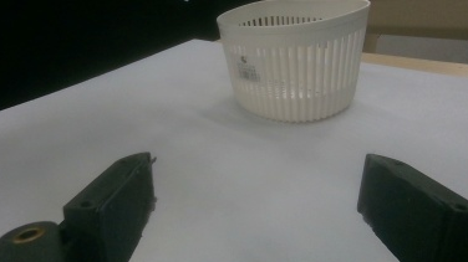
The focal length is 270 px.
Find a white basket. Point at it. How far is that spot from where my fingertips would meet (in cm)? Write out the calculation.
Where the fingertips would meet: pixel (252, 164), depth ≈ 11.2 cm
White basket: pixel (293, 40), depth ≈ 23.7 cm
Forward = object depth − fingertip depth = 23.7 − 11.2 = 12.5 cm
Right of the fingertips ≈ 4.6 cm
Down from the fingertips ≈ -10.2 cm
Straight-line distance = √(forward² + right² + down²) = √(12.5² + 4.6² + (-10.2)²) = 16.8 cm
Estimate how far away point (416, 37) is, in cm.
134.6
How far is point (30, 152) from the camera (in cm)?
33.0
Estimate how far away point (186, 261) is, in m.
0.179
